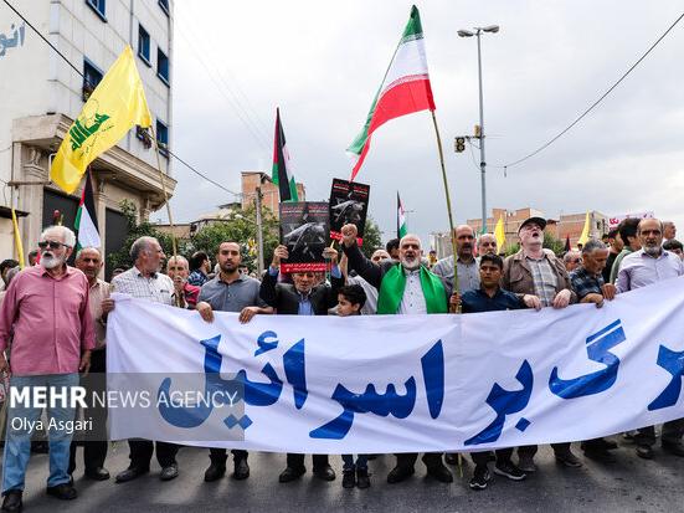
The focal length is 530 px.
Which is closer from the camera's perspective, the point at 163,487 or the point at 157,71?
the point at 163,487

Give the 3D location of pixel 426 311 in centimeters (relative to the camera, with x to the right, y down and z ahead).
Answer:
(68, 44, 424)

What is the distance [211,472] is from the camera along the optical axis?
162 inches

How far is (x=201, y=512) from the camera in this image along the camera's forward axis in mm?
3542

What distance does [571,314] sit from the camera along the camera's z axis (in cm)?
407

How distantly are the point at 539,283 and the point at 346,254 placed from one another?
5.26 ft

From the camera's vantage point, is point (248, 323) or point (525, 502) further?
point (248, 323)

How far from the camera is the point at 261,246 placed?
81.0 ft

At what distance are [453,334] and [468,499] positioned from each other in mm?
1140

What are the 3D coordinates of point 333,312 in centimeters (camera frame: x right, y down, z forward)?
(-7, 46, 432)

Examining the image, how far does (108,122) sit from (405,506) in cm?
411

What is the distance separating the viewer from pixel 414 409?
389cm

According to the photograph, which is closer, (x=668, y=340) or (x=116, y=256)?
(x=668, y=340)

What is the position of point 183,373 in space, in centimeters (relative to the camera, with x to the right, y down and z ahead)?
(-123, 91, 411)

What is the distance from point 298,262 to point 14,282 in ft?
6.83

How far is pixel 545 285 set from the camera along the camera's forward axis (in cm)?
428

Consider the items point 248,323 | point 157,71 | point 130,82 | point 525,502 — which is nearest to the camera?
point 525,502

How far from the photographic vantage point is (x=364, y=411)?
3.91m

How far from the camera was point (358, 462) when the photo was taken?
3953mm

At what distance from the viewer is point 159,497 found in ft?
12.5

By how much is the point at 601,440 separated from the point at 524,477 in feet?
3.03

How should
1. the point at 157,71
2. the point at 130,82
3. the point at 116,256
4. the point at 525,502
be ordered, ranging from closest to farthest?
the point at 525,502, the point at 130,82, the point at 116,256, the point at 157,71

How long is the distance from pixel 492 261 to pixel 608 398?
1.35 m
